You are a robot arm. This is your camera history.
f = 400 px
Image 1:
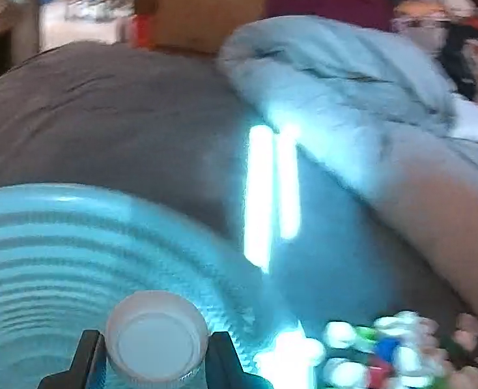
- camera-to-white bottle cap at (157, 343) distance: 10.7 centimeters
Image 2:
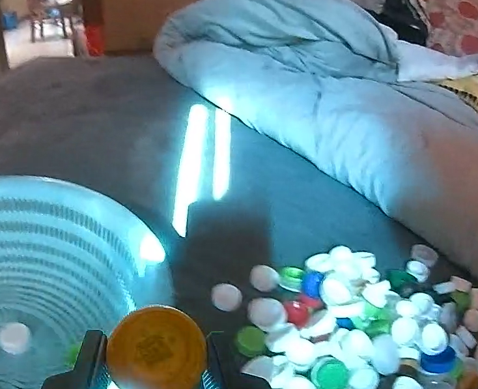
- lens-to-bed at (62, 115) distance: 78.1 centimeters
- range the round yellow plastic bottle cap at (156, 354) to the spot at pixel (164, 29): 98.9 centimeters
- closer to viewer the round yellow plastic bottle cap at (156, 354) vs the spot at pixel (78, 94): the round yellow plastic bottle cap at (156, 354)
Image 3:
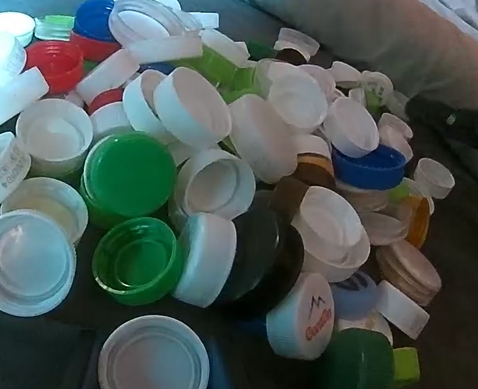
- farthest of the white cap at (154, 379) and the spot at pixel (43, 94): the spot at pixel (43, 94)
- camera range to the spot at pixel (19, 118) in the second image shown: 75.8 centimeters
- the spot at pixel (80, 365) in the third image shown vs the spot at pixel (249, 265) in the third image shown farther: the spot at pixel (249, 265) in the third image shown
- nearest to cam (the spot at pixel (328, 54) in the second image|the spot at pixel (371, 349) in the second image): the spot at pixel (371, 349) in the second image
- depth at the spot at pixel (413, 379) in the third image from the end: 35.5 centimeters
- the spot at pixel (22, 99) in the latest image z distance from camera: 13.2 centimeters
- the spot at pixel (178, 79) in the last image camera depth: 14.5 centimeters
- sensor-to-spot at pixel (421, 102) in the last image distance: 26.4 centimeters
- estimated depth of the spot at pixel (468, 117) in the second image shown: 84.6 centimeters
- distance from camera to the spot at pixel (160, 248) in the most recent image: 12.5 centimeters
